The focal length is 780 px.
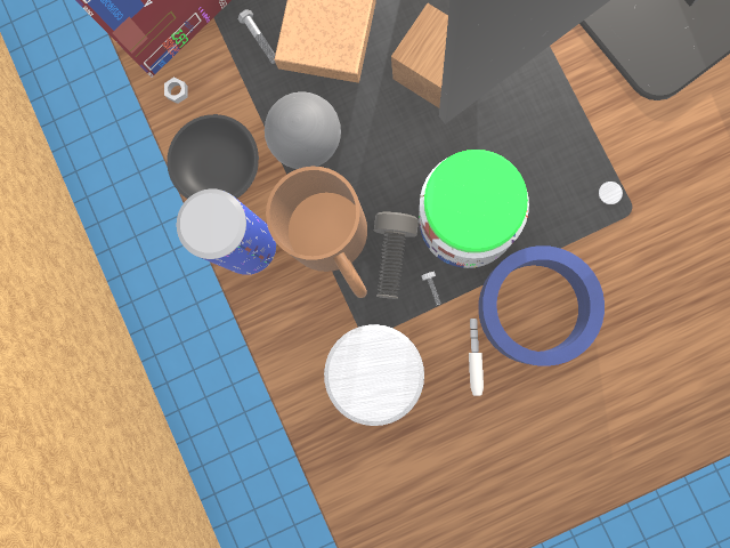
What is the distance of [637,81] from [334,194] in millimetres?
287

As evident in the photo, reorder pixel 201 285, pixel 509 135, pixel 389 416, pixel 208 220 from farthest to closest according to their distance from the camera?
pixel 201 285 → pixel 509 135 → pixel 389 416 → pixel 208 220

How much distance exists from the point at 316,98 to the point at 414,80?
88mm

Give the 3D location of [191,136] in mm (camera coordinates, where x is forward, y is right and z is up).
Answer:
(711, -159, 126)

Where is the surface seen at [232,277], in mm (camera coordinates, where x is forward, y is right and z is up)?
(708, -121, -4)

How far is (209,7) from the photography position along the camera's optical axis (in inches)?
27.94

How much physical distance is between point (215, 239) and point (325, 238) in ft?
0.476

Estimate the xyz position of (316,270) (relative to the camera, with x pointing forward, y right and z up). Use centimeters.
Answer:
(69.6, -4.3, 0.4)

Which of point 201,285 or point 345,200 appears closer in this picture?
point 345,200

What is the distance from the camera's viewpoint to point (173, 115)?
2.383ft

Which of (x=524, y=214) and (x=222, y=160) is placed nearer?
(x=524, y=214)

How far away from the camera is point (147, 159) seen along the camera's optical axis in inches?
56.36

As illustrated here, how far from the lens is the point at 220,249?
1.885ft

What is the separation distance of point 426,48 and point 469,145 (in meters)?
0.097

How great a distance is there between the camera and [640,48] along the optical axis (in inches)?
27.29

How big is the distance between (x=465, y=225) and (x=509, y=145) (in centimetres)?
14.1

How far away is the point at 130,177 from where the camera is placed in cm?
143.0

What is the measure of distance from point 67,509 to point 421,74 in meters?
0.661

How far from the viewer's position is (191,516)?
129.0 cm

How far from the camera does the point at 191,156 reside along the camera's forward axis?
0.716 metres

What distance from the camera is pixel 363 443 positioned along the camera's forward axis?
2.252 feet

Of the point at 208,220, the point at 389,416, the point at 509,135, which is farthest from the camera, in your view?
the point at 509,135
